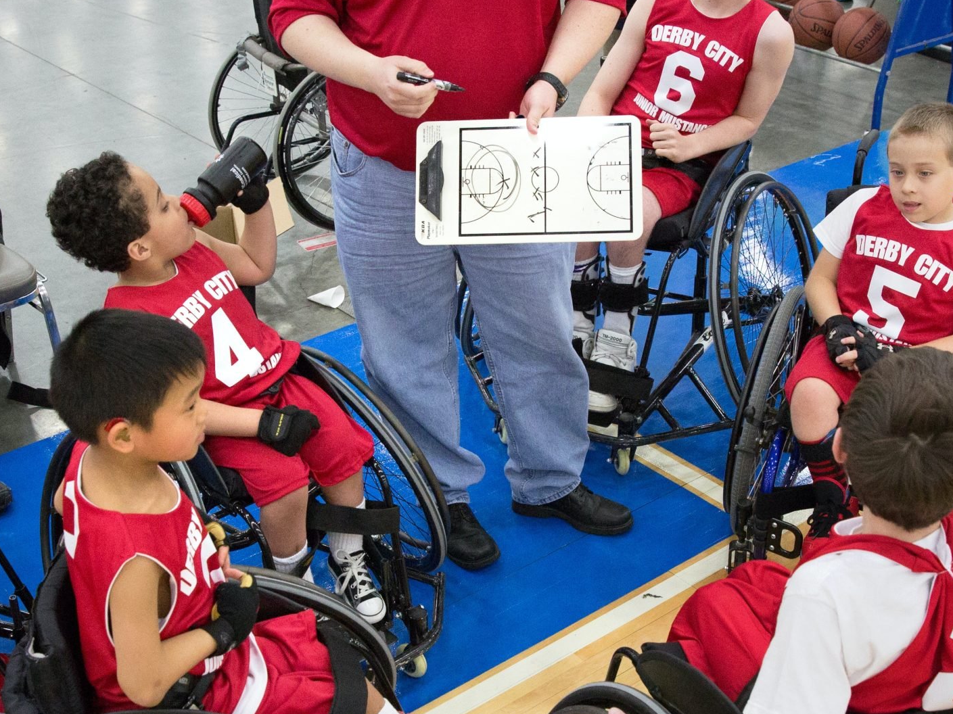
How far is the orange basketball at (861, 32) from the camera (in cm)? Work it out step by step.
Opposite edges: (832, 34), (890, 34)
Actual size ≈ 23.4 cm
Size in pixels = 890 - 832 = 58 px
Focal length ≈ 1270 px
Depth = focal length · actual size / size in pixels = 1270 · 23.4 / 58 = 512.4 cm
